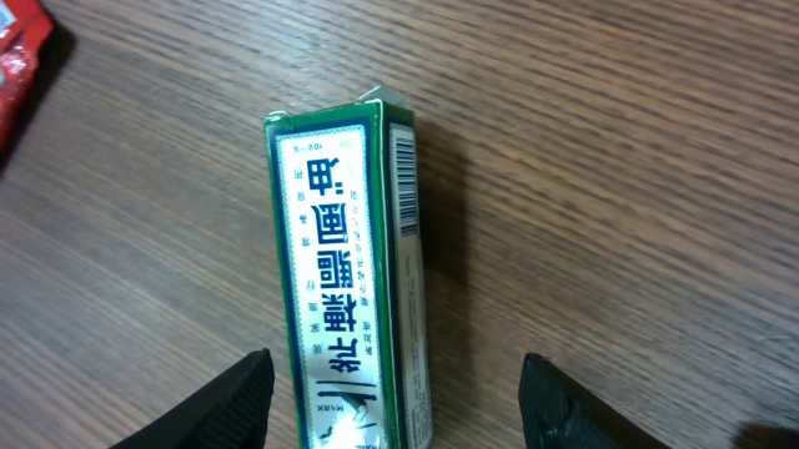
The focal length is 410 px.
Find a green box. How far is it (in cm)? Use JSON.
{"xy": [340, 149], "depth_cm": 9.2}
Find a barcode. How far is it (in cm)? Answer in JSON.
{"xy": [406, 151], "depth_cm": 10.0}
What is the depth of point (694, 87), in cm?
9.7
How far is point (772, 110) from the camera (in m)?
0.094
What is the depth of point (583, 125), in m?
0.105
